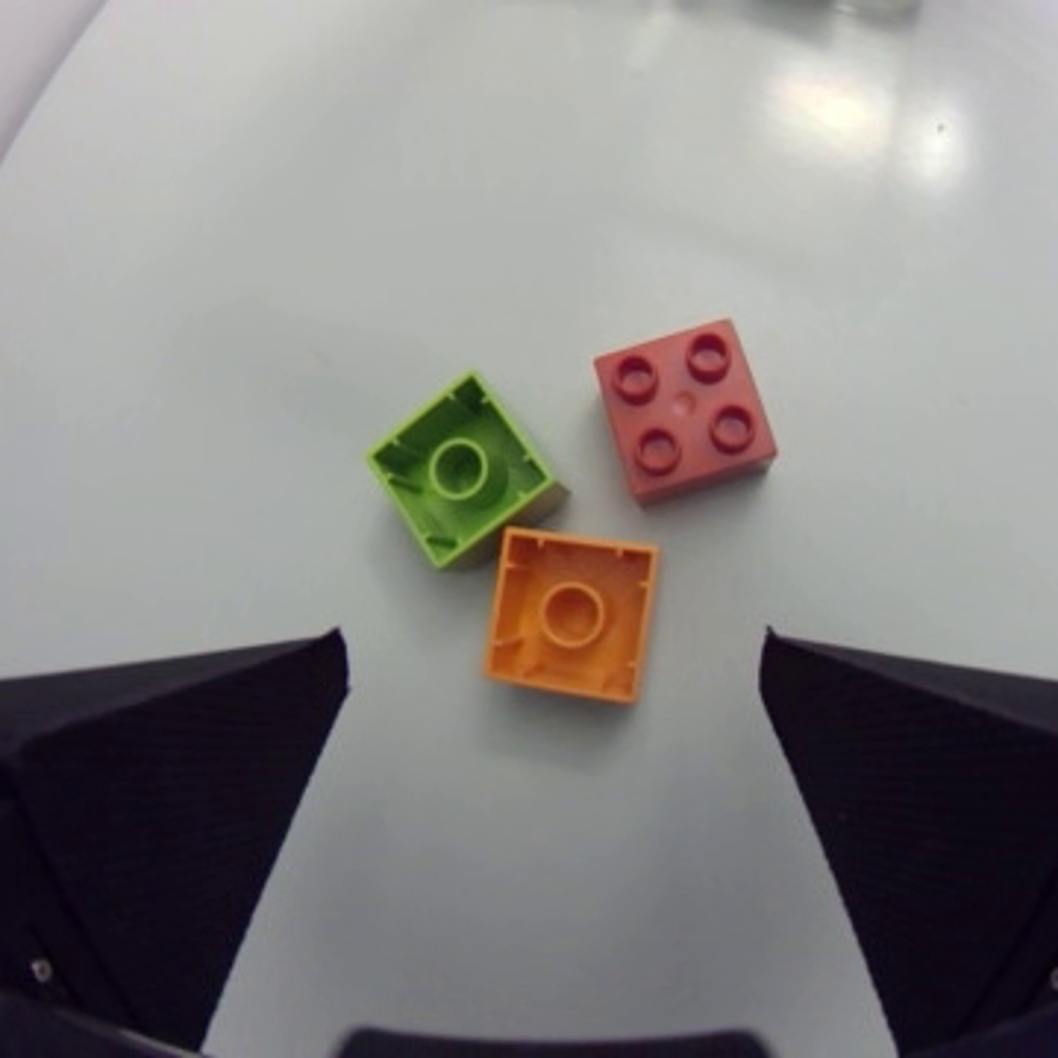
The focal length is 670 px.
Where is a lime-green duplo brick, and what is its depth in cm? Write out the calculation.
Location: (456, 465)
Opposite edges: (405, 518), (521, 433)
Apparent size = √((521 − 405)² + (518 − 433)²) = 144 px
True size ≈ 3.2 cm
Depth = focal length × true size ÷ apparent size = 670 × 3.2 ÷ 144 = 14.9 cm
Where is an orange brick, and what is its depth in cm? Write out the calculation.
Location: (574, 583)
Opposite edges: (560, 691), (581, 539)
Apparent size = √((581 − 560)² + (691 − 539)²) = 153 px
True size ≈ 3.2 cm
Depth = focal length × true size ÷ apparent size = 670 × 3.2 ÷ 153 = 14.0 cm
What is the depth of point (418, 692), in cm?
15.8
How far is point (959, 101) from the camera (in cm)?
15.1
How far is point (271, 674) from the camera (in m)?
0.08
